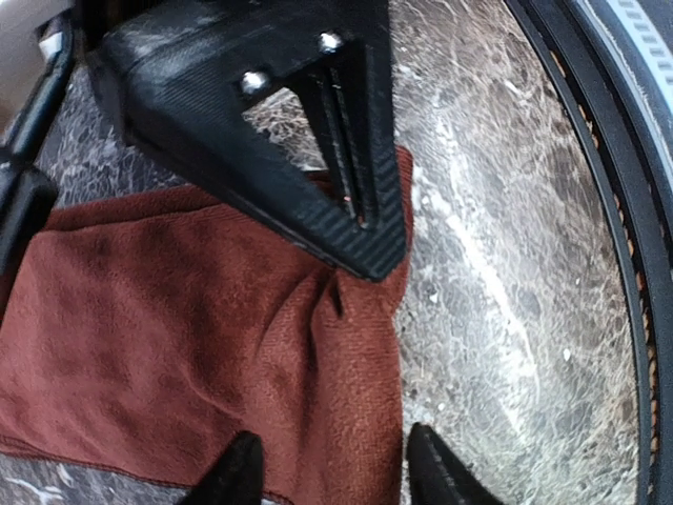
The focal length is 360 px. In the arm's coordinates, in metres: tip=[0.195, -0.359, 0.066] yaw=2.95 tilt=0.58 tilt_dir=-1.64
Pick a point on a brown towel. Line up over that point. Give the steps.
Brown towel: at (169, 328)
Spot straight below the gripper: (337, 439)
Gap right in the image ≈ -0.069 m
Gap up in the image ≈ 0.031 m
Image right, in the arm's axes = (cos(yaw), sin(yaw)) = (cos(2.95), sin(2.95)) = (-0.982, 0.190)
Image up, in the arm's axes = (-sin(yaw), cos(yaw)) = (-0.190, -0.982)
Move = gap right · image right + gap up · image up = -0.069 · (-0.982, 0.190) + 0.031 · (-0.190, -0.982) = (0.062, -0.044) m
Target = tip + move = (0.195, -0.359) + (0.062, -0.044) = (0.257, -0.403) m
Distance to move = √(0.062² + (-0.044)²) = 0.076 m
Lined up before moving (within 0.02 m)? 0.076 ≥ 0.02, so no
